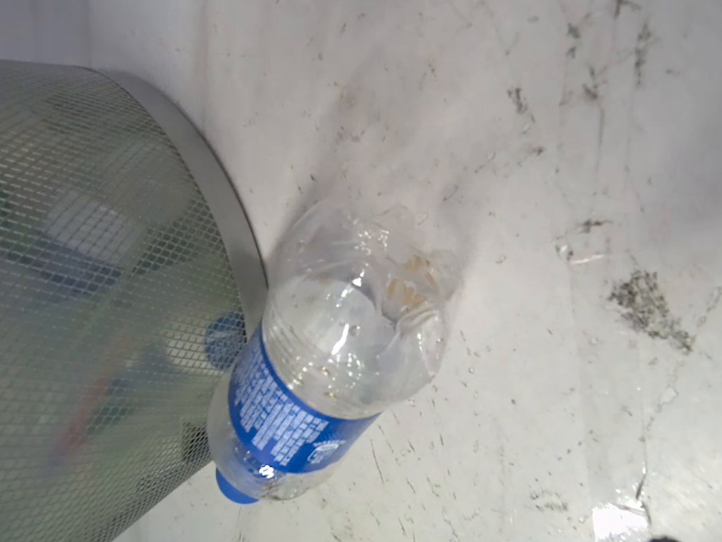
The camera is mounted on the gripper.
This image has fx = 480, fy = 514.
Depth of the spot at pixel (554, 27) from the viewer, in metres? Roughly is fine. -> ~0.13 metres.
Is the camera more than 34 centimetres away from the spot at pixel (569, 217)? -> No.
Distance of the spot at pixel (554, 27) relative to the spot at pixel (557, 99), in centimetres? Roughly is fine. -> ~2 centimetres.
